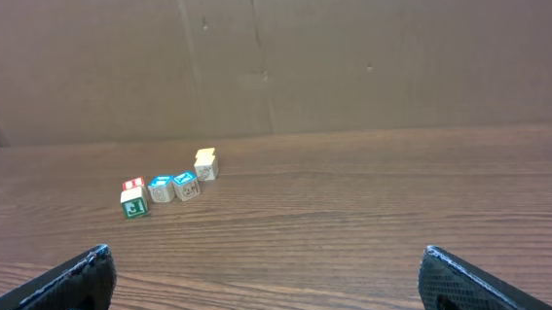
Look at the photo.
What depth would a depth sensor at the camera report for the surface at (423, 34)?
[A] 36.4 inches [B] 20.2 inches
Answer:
B
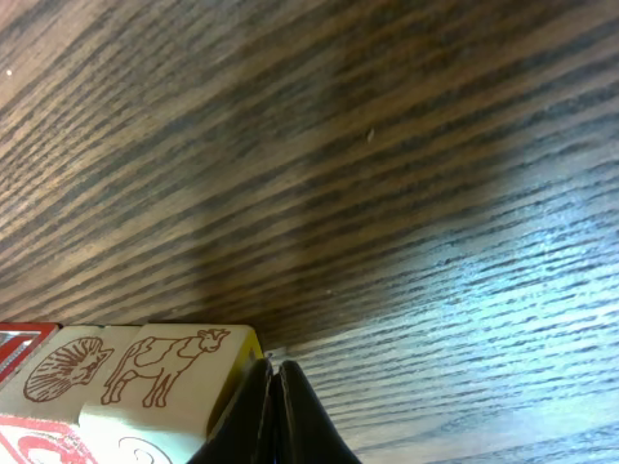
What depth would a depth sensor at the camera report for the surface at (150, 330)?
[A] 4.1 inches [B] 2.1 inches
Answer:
A
